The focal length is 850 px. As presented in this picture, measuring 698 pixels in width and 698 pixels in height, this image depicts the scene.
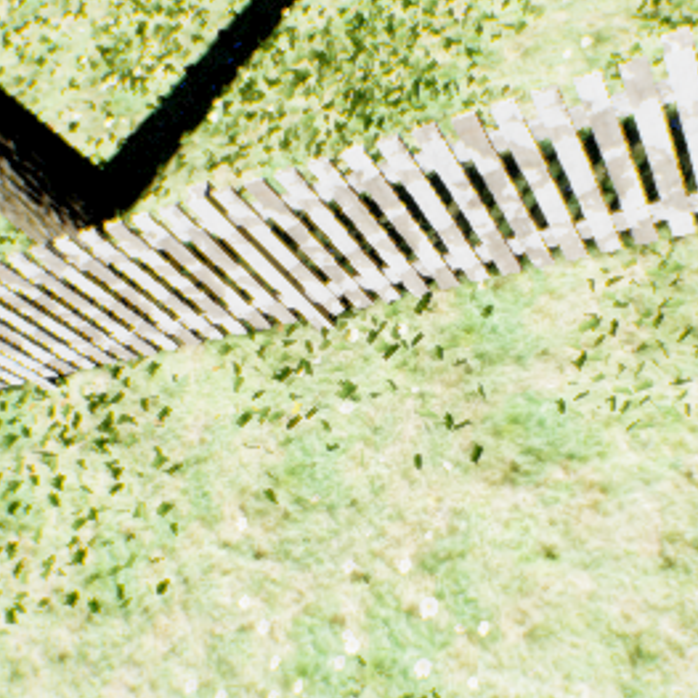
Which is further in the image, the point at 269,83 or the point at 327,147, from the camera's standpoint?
the point at 269,83

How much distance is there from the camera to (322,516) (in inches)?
196

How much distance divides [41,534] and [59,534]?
0.56 feet

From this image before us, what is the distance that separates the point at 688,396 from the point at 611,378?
0.42 meters

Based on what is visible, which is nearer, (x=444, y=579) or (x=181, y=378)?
(x=444, y=579)

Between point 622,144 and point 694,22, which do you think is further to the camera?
point 694,22

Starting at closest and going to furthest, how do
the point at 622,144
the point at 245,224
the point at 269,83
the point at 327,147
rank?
the point at 622,144 → the point at 245,224 → the point at 327,147 → the point at 269,83

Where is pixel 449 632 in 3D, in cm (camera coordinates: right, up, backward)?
(53, -146, -423)

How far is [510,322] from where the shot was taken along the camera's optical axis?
497 centimetres

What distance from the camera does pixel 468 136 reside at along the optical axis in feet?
13.2

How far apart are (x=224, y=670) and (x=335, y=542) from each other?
3.14ft

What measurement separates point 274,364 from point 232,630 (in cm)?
176

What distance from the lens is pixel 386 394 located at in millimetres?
5176

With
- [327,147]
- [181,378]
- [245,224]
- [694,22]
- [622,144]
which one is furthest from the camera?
[327,147]

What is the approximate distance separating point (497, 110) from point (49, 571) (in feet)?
13.9

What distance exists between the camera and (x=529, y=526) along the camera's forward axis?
429cm

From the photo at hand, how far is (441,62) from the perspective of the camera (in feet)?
21.0

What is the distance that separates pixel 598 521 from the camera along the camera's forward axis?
412 cm

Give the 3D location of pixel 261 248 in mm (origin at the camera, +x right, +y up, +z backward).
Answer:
(-486, 566, -5031)

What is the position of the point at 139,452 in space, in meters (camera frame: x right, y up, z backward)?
(-1.43, -0.74, -6.01)

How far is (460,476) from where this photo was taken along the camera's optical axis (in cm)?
464

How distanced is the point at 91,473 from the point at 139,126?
3.50 metres

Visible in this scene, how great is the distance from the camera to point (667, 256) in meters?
4.59
